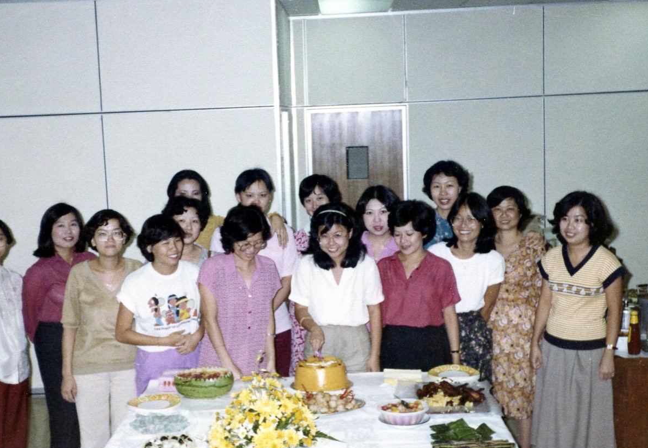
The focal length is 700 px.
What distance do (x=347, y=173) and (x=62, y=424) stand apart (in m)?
3.99

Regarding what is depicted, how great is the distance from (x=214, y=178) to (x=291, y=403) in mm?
3955

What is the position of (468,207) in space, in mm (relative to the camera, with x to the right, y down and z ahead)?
(739, -85, 3595)

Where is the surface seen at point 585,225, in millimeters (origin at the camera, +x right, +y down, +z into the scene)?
(1268, 7, 3400)

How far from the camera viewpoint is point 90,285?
3259mm

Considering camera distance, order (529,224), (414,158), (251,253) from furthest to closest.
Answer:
(414,158)
(529,224)
(251,253)

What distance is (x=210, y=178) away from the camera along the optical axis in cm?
581

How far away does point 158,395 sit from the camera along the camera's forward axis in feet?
9.04

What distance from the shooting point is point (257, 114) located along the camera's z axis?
5.74 m

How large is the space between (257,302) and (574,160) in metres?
4.30

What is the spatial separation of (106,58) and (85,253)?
256 centimetres

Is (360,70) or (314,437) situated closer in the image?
(314,437)

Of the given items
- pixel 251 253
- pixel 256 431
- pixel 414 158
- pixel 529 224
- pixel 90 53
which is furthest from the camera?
pixel 414 158

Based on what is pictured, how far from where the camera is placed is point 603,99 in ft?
21.3

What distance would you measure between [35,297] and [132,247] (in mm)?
2342

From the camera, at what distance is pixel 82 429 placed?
324cm

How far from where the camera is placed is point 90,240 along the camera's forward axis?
3.38m

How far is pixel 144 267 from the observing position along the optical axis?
10.5 ft

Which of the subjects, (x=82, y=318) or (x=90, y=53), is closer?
(x=82, y=318)

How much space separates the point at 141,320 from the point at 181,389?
471mm

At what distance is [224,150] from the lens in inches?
228

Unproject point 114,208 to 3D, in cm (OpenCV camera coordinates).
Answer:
(-176, -13, 584)

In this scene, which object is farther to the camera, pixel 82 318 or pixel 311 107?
pixel 311 107
